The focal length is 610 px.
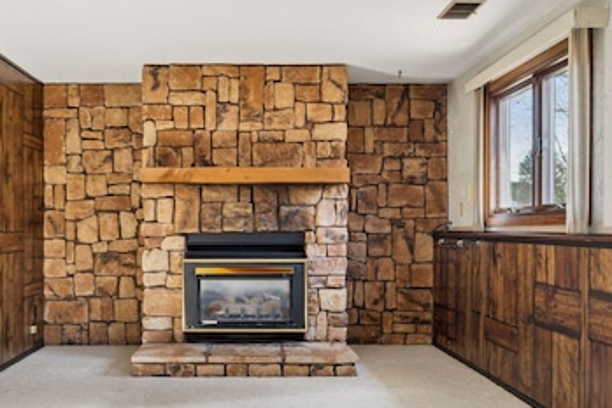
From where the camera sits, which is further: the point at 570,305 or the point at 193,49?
the point at 193,49

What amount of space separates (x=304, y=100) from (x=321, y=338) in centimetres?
182

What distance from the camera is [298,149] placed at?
4687 millimetres

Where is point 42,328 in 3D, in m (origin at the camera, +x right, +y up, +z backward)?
(-2.30, -1.09, -5.08)

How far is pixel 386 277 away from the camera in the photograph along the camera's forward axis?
5370mm

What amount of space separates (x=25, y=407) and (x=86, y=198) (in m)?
2.27

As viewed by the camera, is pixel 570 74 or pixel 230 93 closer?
pixel 570 74

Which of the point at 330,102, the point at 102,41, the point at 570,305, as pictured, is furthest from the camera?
the point at 330,102

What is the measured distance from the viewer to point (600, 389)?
114 inches

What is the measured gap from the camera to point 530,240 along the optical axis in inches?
143

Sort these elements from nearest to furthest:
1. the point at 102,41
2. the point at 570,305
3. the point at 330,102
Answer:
the point at 570,305 < the point at 102,41 < the point at 330,102

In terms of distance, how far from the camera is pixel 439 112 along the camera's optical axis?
5.48 m

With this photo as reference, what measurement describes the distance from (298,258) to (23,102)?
2.54 meters

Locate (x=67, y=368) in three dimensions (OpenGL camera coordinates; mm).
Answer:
(-1737, -1201, -4235)

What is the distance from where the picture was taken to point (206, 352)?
4.21 metres

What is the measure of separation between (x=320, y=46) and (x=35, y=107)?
2.51 m

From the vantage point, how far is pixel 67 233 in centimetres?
516

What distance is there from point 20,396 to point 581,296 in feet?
10.4

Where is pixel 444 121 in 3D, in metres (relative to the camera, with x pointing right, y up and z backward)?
(1.18, 0.70, -5.48)

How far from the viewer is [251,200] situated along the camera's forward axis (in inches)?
184

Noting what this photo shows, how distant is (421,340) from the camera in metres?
5.40

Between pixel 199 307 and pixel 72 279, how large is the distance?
140cm

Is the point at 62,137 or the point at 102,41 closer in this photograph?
the point at 102,41
